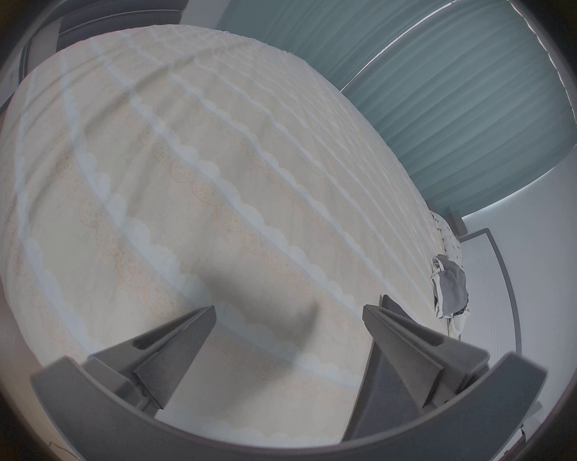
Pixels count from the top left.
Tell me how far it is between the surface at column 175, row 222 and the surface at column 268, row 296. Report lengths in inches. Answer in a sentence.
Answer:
The actual distance between the surface at column 175, row 222 and the surface at column 268, row 296 is close to 3.5 in.
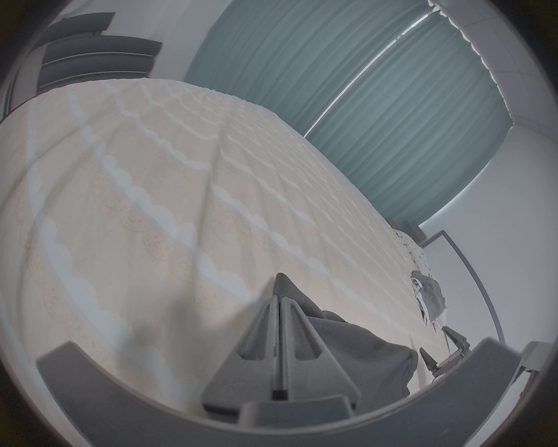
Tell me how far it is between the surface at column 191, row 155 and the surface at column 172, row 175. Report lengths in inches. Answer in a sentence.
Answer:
The actual distance between the surface at column 191, row 155 and the surface at column 172, row 175 is close to 1.9 in.
